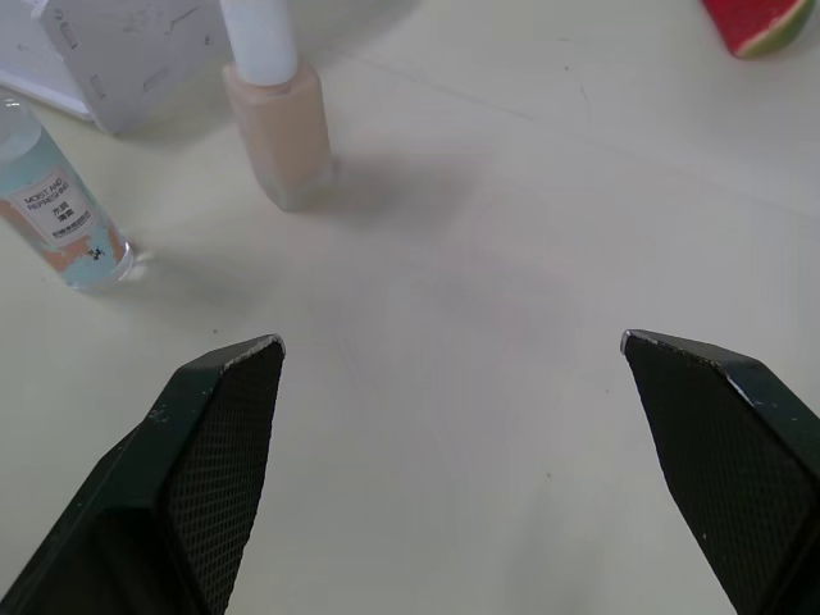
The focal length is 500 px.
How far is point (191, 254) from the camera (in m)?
0.227
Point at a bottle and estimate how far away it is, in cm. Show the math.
Pixel: (274, 89)
Endpoints: (234, 112), (320, 84)
Apparent size = √((320 - 234)² + (112 - 84)²) = 90 px
Actual size ≈ 3.8 cm
Depth = focal length · actual size / apparent size = 500 · 3.8 / 90 = 21.1 cm
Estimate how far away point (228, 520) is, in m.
0.070
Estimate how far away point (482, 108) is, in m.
0.282
